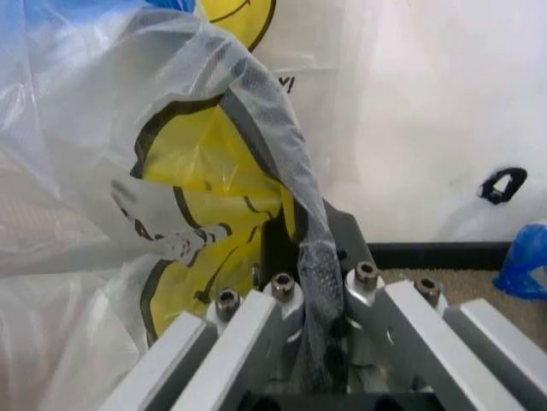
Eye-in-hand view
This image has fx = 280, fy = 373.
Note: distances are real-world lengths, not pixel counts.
What's the as-the-crow-flies distance from the spot at pixel (x=257, y=308) to the spot at pixel (x=249, y=170)?

6.2 centimeters

What's the as-the-crow-flies distance from the spot at pixel (x=446, y=342) to the spot at pixel (x=92, y=112)?

16.3 centimeters

What's the as-the-crow-flies distance from the spot at pixel (x=202, y=137) to the spot at pixel (x=177, y=156)?

1.5 centimeters

Give the depth of the spot at pixel (x=249, y=170) relative to the camera.

13.0 centimeters

Is the spot at pixel (x=177, y=156) farther from the camera than the spot at pixel (x=446, y=342), or is it the other way around?

The spot at pixel (x=177, y=156)

Depth comparison between the spot at pixel (x=458, y=39) and the spot at pixel (x=202, y=137): which is farther?

The spot at pixel (x=458, y=39)

